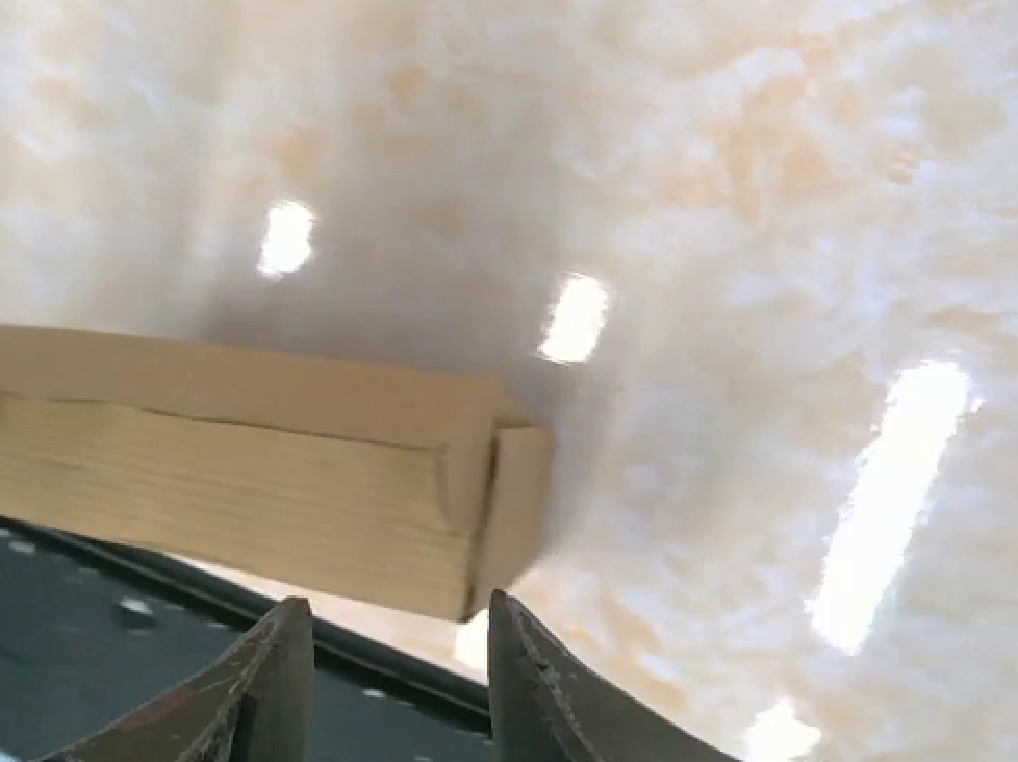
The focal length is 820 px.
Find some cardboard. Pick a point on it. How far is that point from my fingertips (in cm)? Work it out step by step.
Where the fingertips would meet: at (399, 611), depth: about 14.9 cm
Cardboard: at (382, 484), depth: about 22.1 cm
Forward = object depth - fingertip depth = 22.1 - 14.9 = 7.2 cm
Right of the fingertips: about -0.7 cm
Down from the fingertips: about -2.5 cm
Distance = sqrt(forward^2 + right^2 + down^2) = sqrt(7.2^2 + (-0.7)^2 + (-2.5)^2) = 7.7 cm
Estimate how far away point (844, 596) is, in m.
0.277
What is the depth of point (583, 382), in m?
0.292
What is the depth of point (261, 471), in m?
0.232
